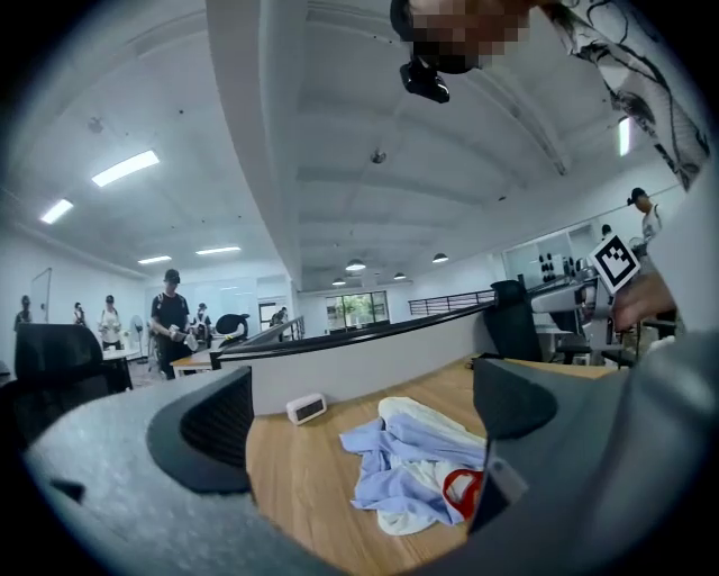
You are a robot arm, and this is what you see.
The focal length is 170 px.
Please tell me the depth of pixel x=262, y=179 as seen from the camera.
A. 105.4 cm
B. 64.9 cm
A.
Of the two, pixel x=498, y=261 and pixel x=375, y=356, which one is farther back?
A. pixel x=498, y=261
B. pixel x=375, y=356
A.
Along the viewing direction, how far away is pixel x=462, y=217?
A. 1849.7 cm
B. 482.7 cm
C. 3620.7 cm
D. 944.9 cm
B.
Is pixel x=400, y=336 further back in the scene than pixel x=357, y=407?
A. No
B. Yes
B.
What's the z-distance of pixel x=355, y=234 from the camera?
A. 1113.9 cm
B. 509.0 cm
B.
